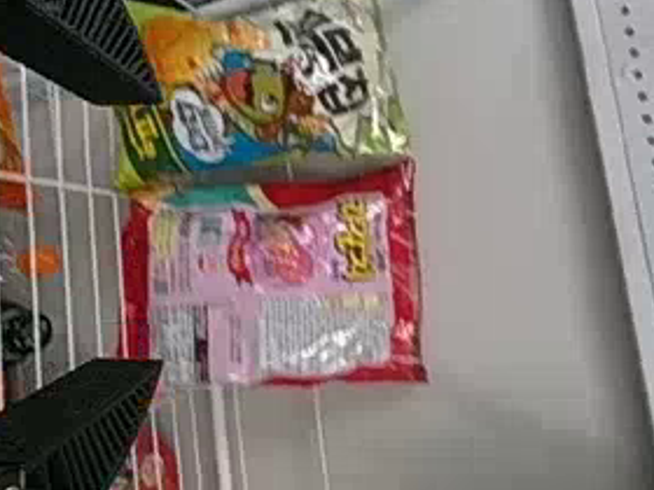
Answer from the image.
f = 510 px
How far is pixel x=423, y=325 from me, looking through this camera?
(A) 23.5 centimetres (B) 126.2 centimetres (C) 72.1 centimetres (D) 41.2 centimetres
D
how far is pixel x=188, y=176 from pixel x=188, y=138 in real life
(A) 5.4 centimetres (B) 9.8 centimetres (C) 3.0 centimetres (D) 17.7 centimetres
C
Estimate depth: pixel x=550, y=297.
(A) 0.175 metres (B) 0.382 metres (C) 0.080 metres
B
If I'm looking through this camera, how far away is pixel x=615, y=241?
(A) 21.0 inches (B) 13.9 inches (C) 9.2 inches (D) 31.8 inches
B
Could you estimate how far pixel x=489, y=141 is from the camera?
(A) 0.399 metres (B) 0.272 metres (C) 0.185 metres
A
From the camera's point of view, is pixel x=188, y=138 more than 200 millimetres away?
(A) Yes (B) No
A
